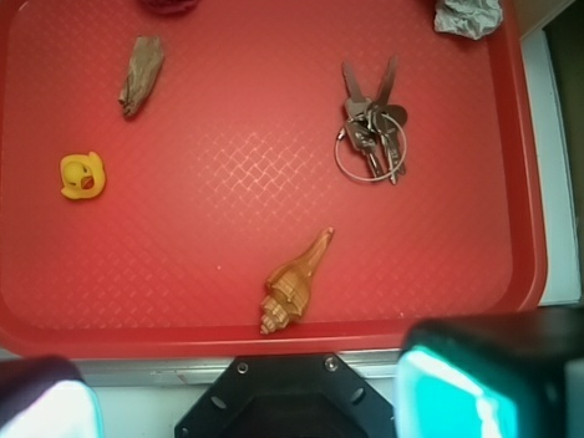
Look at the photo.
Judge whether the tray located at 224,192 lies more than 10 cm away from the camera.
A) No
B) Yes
B

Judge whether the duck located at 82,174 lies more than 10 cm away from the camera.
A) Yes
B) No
A

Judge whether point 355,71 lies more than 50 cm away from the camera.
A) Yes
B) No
B

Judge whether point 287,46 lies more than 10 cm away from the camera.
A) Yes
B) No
A

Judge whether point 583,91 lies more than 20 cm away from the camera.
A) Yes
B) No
A

